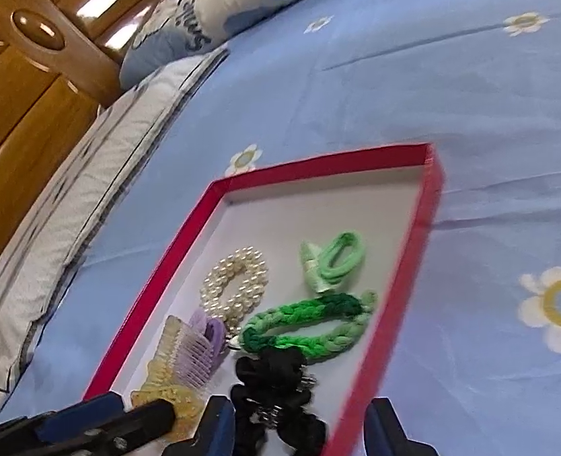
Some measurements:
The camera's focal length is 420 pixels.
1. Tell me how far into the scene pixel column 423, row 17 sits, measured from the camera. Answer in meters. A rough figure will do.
0.42 meters
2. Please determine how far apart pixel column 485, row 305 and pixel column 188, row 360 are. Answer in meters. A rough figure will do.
0.18 meters
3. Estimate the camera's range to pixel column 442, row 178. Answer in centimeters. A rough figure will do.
25 centimeters
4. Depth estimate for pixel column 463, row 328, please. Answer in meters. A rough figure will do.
0.18 meters
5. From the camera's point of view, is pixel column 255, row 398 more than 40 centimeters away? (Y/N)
N
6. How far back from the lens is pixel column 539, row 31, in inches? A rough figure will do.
11 inches
